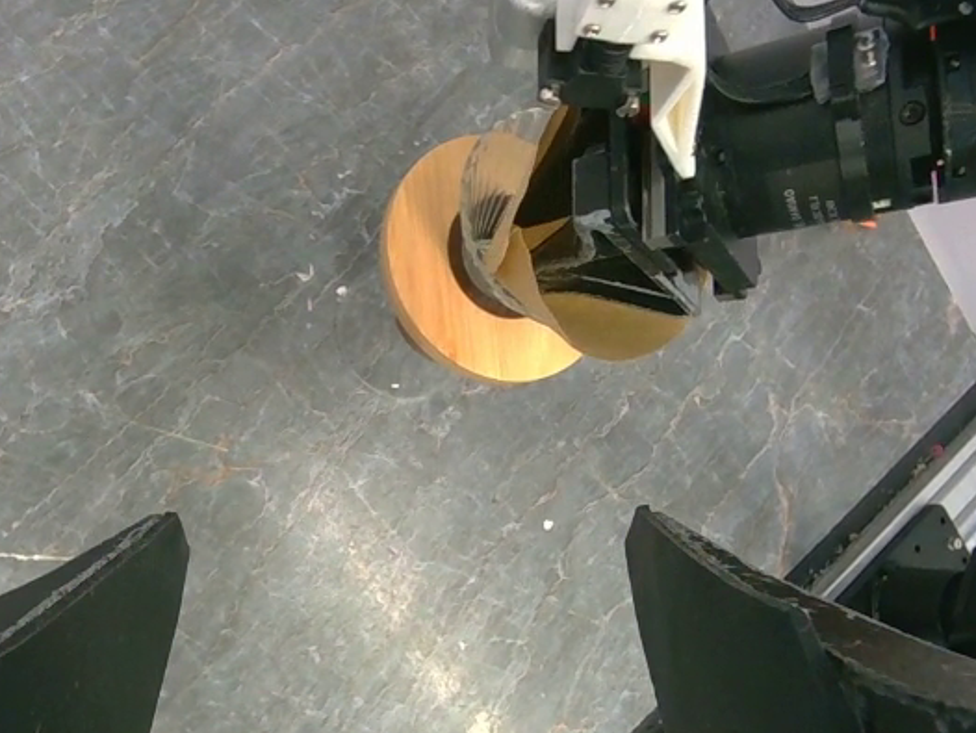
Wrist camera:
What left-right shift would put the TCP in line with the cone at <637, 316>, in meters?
right by 0.083
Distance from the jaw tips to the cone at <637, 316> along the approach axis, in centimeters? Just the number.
13.7
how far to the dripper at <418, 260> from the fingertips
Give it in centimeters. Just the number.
23.2
